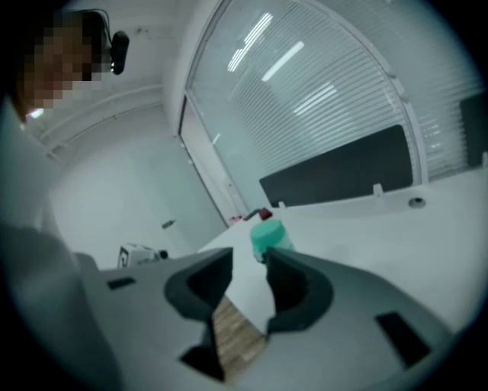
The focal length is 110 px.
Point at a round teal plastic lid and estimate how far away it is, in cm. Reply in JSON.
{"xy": [268, 232], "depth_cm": 15.6}
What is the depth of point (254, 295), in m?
0.277
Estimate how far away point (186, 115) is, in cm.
232.5
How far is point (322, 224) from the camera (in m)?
0.420
